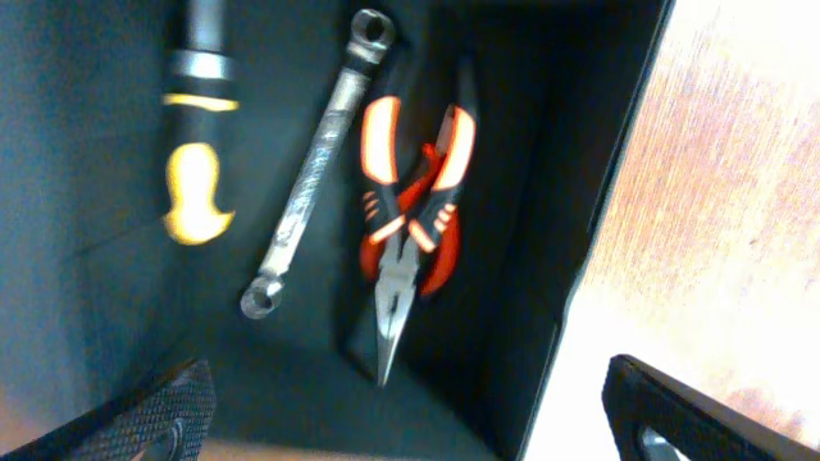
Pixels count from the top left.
Locate the silver wrench at (368, 46) first; is the black-and-yellow screwdriver at (197, 100) on its left or right side in the image?
Answer: left
Considering only up and down in the image, which one takes the gripper away from the silver wrench at (368, 46)?
Answer: down
